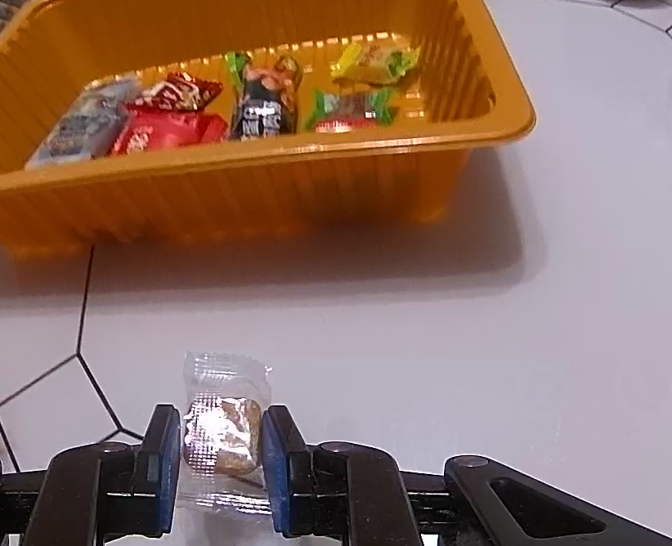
Question: Estimate the distance from the camera to pixel (211, 271).
Answer: Estimated at 0.262 m.

Question: Estimate the distance from the camera to pixel (223, 189).
Answer: Estimated at 0.234 m.

Question: Estimate the distance from the camera to pixel (304, 379).
Answer: Estimated at 0.223 m.

Question: Estimate the distance from the camera to pixel (583, 41).
Answer: Estimated at 0.347 m.

Question: Estimate the distance from the camera to pixel (244, 71).
Answer: Estimated at 0.324 m.

